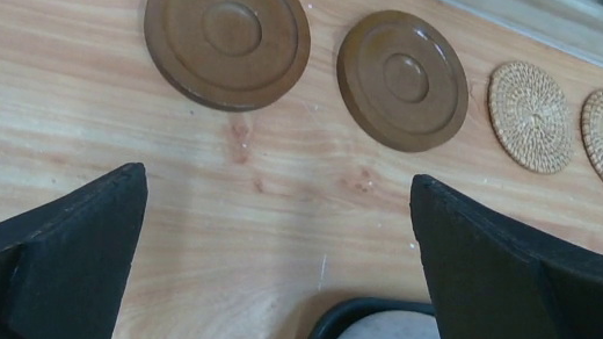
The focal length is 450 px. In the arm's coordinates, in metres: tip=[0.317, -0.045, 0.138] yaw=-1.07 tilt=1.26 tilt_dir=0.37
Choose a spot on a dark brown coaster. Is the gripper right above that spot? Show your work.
Dark brown coaster: at (226, 23)
Spot straight below the gripper: (198, 227)
Gap right in the picture ≈ 0.006 m
Gap up in the picture ≈ 0.129 m
Picture right, in the arm's axes = (cos(yaw), sin(yaw)) = (cos(-1.07), sin(-1.07)) = (0.480, -0.877)
Picture up, in the arm's axes = (-sin(yaw), cos(yaw)) = (0.877, 0.480)
Move = gap right · picture right + gap up · picture up = 0.006 · (0.480, -0.877) + 0.129 · (0.877, 0.480) = (0.116, 0.057) m
Goal = tip + move = (0.317, -0.045) + (0.116, 0.057) = (0.433, 0.012) m
Length of the move = √(0.116² + 0.057²) = 0.129 m
Lined up (within 0.02 m)? 0.129 ≥ 0.02, so no
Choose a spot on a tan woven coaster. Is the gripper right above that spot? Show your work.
Tan woven coaster: at (530, 114)
Spot straight below the gripper: (198, 227)
Gap right in the picture ≈ 0.271 m
Gap up in the picture ≈ 0.110 m
Picture right, in the arm's axes = (cos(yaw), sin(yaw)) = (cos(-1.07), sin(-1.07)) = (0.480, -0.877)
Picture up, in the arm's axes = (-sin(yaw), cos(yaw)) = (0.877, 0.480)
Move = gap right · picture right + gap up · picture up = 0.271 · (0.480, -0.877) + 0.110 · (0.877, 0.480) = (0.227, -0.185) m
Goal = tip + move = (0.317, -0.045) + (0.227, -0.185) = (0.544, -0.230) m
Length of the move = √(0.227² + (-0.185)²) = 0.293 m
Lined up (within 0.02 m)? 0.293 ≥ 0.02, so no
